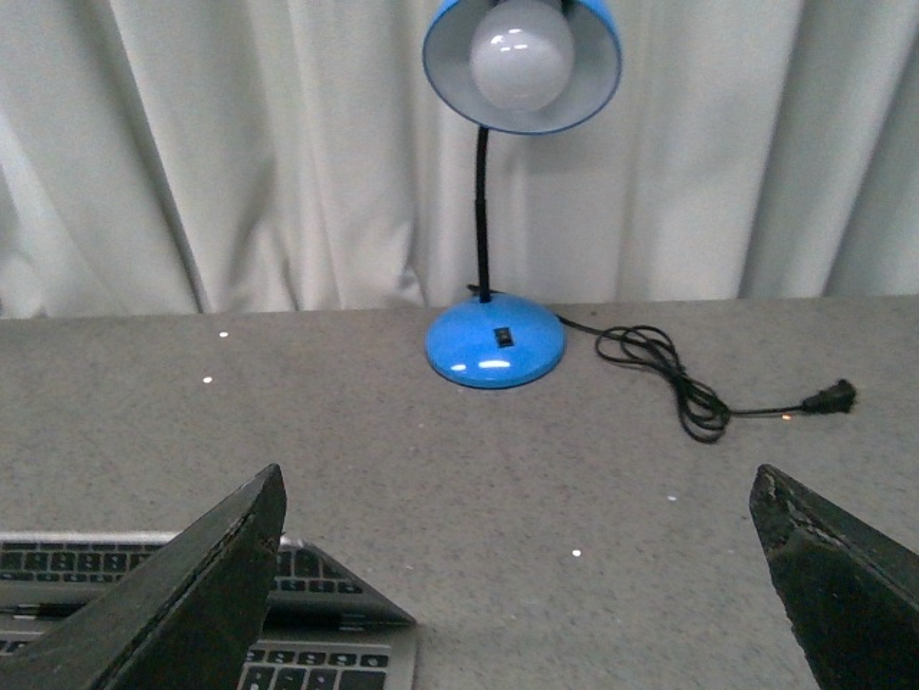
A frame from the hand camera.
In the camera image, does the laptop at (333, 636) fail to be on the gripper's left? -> no
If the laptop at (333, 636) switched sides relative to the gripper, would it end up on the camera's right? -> yes
